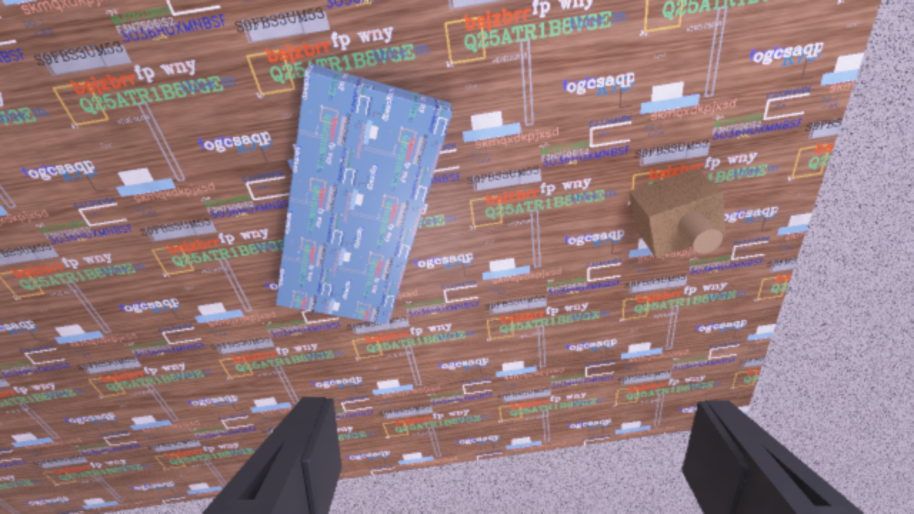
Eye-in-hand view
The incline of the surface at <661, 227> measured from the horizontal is 0 degrees.
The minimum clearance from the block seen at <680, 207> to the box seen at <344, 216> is 19.4 cm.
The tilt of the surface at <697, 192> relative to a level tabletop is 89 degrees.
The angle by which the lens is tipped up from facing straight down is 35 degrees.
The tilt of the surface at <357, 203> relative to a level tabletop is 0 degrees.
